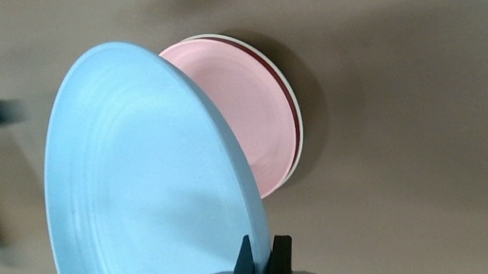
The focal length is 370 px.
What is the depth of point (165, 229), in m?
0.214
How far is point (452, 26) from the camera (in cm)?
31.2
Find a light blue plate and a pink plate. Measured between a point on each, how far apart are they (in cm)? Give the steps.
Light blue plate: pixel (154, 201), depth ≈ 21.5 cm
Pink plate: pixel (249, 91), depth ≈ 38.9 cm
Offset in the image plane ≈ 8.7 cm
Depth offset = 38.9 - 21.5 = 17.4 cm
Total distance = √(offset in the image plane² + depth offset²) = √(8.7² + 17.4²) = 19.5 cm
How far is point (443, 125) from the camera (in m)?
0.347
